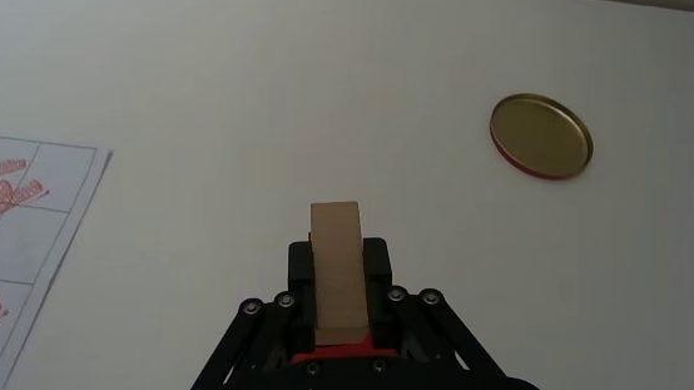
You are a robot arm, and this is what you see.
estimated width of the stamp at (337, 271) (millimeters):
16
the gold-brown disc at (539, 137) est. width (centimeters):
6.2
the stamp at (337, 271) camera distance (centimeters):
15.8
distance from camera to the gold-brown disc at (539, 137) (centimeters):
29.7
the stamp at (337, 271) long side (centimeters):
4.6
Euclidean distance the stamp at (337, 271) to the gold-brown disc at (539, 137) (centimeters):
19.1
